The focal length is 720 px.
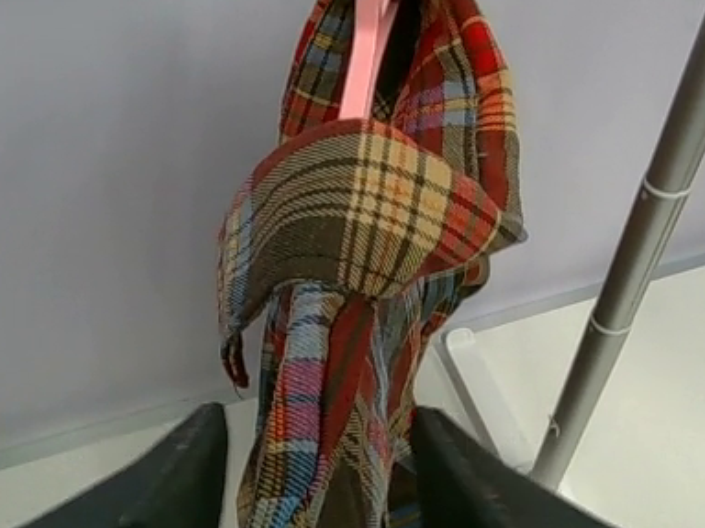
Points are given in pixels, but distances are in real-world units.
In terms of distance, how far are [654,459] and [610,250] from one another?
22.7cm

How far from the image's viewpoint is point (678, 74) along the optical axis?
0.612 m

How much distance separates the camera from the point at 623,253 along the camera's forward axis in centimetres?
36.7

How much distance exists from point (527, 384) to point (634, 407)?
9.9 cm

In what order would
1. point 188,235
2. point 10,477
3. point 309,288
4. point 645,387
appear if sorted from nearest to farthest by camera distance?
point 309,288, point 188,235, point 10,477, point 645,387

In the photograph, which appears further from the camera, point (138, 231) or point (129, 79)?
point (138, 231)

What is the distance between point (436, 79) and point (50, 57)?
27.3 centimetres

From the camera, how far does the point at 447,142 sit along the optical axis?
233 millimetres

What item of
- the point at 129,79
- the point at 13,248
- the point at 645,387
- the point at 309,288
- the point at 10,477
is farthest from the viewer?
the point at 645,387

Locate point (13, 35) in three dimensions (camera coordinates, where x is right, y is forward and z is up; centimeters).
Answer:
(-19.0, 40.7, 12.8)

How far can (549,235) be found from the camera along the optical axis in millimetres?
701

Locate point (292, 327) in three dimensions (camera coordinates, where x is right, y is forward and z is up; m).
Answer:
(-0.012, 0.144, -0.013)

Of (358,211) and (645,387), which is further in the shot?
(645,387)

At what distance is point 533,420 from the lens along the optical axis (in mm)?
656

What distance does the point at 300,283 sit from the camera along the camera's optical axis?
0.493 ft

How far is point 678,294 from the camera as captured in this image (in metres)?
0.771

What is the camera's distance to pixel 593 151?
25.23 inches

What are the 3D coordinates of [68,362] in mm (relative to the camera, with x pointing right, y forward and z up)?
(-240, 592, -83)

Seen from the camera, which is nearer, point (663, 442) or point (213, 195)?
point (213, 195)

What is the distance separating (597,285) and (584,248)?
6.7 cm

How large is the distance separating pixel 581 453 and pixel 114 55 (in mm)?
495

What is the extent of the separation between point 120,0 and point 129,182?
0.126 m

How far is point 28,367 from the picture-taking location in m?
0.581
